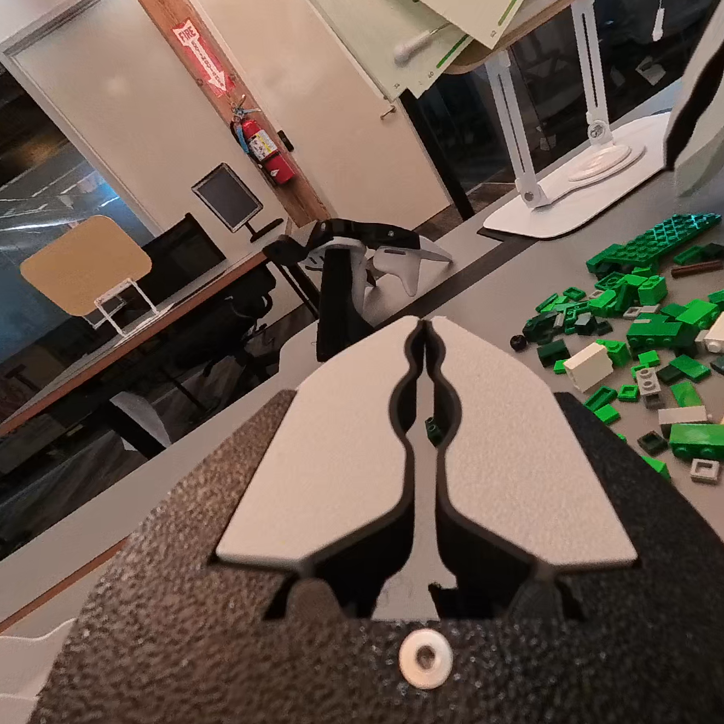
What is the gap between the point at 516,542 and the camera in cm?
6.4

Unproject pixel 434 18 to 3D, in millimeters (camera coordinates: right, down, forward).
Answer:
(50, -224, 278)

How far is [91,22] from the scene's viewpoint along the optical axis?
308.5 centimetres

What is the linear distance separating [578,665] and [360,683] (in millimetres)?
24

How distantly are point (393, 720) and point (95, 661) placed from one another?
37 mm

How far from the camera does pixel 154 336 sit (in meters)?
1.77

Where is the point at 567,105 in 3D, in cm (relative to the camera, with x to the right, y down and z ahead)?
(135.4, -166.9, 265.9)

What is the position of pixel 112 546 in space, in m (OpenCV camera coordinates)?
(-0.235, 0.179, 0.474)

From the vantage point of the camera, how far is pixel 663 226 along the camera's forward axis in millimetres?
264

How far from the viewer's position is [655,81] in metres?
2.77

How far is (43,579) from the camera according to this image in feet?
1.67

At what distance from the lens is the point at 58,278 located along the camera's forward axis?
1.66 metres

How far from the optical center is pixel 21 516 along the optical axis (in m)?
3.72

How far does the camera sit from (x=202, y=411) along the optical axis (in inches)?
121.86

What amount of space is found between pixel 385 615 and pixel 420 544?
0.03 meters

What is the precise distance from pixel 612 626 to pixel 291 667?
0.04 meters
